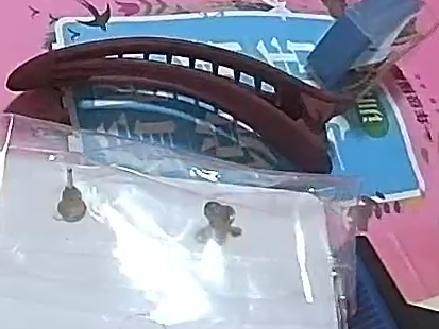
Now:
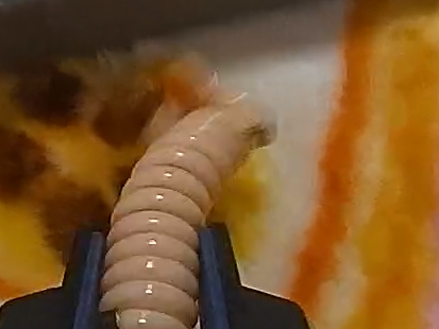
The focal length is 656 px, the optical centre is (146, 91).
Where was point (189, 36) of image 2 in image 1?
out of view
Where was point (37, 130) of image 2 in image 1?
out of view
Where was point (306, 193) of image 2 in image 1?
out of view
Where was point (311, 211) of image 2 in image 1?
out of view
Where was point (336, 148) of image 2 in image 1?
out of view
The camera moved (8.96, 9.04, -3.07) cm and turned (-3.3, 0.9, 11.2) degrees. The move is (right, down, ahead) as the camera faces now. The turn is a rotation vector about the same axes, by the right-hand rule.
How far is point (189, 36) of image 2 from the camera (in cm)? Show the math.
Same point in image 1: out of view, so can't triangulate
Depth by eye ≈ 20.7 cm
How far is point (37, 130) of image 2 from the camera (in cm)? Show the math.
Same point in image 1: out of view, so can't triangulate
Depth by eye ≈ 18.1 cm
